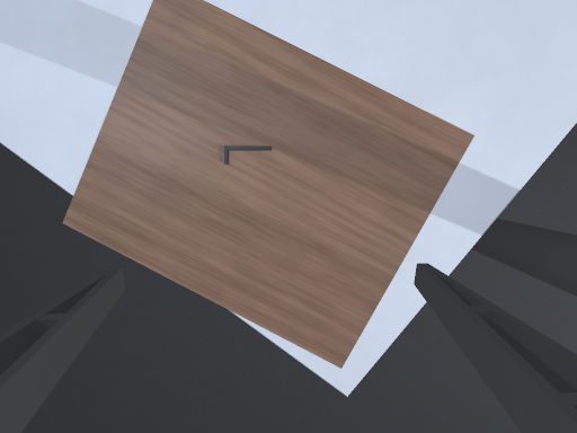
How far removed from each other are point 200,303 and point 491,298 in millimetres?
915

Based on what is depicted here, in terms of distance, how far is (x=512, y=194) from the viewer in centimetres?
33.1

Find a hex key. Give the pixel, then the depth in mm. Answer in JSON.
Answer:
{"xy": [242, 148], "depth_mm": 342}

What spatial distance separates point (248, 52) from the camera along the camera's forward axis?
335mm

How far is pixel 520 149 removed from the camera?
32.5cm

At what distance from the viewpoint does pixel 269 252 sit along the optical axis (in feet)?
1.168

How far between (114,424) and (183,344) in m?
0.400

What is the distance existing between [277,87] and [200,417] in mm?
1183

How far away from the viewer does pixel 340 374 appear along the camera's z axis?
365 mm

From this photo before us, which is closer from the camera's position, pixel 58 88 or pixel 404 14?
pixel 404 14

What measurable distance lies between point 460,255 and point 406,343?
2.699ft

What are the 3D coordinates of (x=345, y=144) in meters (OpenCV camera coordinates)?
(0.058, -0.072, 0.338)

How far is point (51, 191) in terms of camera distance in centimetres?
109.4

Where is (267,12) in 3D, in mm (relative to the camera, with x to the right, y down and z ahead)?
(-21, -202, 330)

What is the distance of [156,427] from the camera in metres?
1.157

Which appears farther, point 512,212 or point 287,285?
point 512,212

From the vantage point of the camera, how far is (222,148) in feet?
1.142

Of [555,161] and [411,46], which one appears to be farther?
[555,161]
